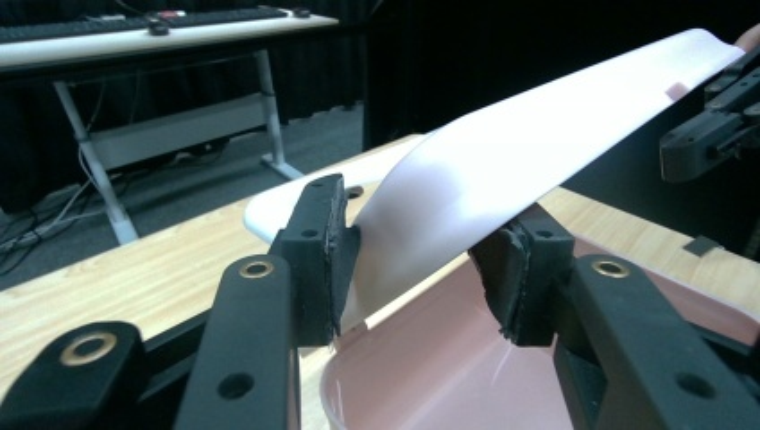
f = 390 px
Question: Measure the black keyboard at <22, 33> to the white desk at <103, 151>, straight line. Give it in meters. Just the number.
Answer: 0.418

